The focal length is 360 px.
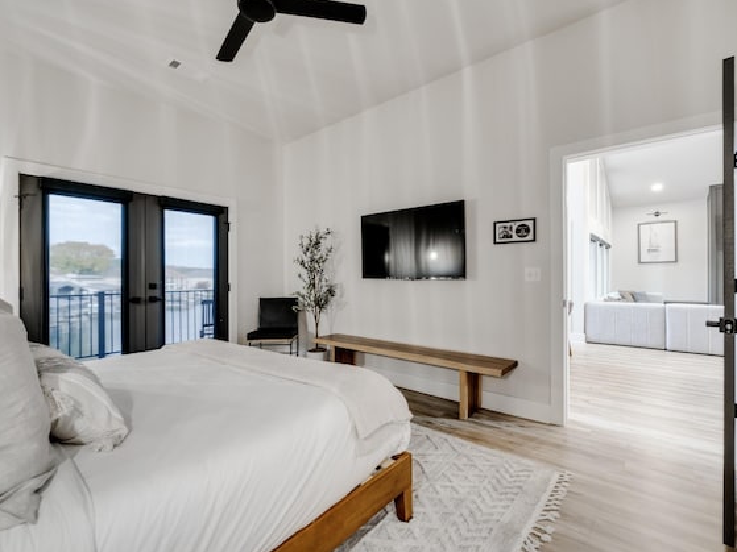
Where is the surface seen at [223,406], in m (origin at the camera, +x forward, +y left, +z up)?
(1.45, 0.58, -0.52)

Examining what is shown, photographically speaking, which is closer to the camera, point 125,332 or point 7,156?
point 7,156

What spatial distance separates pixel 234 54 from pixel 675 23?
3.00 m

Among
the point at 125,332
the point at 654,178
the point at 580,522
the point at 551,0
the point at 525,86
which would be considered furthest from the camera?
the point at 654,178

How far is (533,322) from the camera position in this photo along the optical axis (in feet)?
9.84

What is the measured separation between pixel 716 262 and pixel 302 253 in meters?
7.37

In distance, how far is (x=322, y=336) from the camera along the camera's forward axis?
4.56m

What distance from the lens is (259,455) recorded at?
1.14 m

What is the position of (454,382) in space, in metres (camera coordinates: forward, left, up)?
(3.53, -0.83, -1.04)

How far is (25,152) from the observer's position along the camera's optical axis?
10.1 feet

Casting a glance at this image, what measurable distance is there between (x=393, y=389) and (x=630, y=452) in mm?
1859

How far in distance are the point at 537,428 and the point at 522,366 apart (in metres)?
0.48

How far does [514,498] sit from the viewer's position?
1.92 m

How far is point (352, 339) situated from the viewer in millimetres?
4133

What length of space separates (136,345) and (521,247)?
12.7 feet

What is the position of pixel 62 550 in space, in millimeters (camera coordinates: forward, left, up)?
(760, 646, -579)

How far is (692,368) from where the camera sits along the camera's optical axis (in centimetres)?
447

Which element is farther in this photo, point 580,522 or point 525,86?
point 525,86

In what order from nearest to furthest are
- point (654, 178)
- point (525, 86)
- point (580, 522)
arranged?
point (580, 522)
point (525, 86)
point (654, 178)

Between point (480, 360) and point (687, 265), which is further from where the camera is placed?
point (687, 265)

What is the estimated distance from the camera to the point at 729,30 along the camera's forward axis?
89.2 inches

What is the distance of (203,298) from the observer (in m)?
4.37

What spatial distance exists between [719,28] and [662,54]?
281 millimetres
